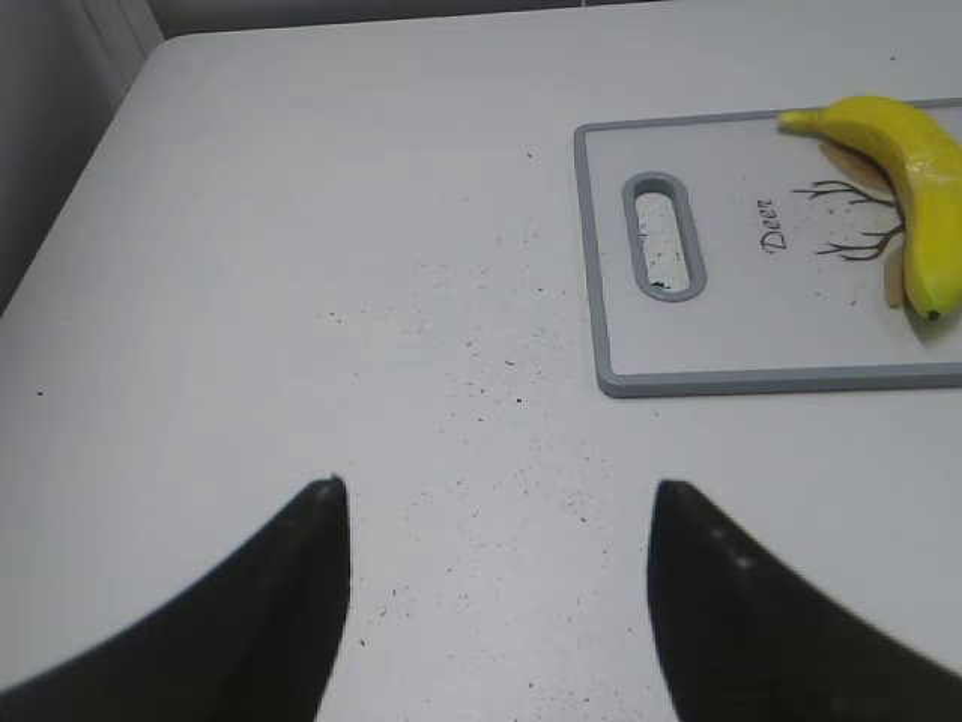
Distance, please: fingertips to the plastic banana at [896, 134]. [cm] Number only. 43.1
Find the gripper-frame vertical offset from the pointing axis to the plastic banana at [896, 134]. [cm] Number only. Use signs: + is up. 3.1
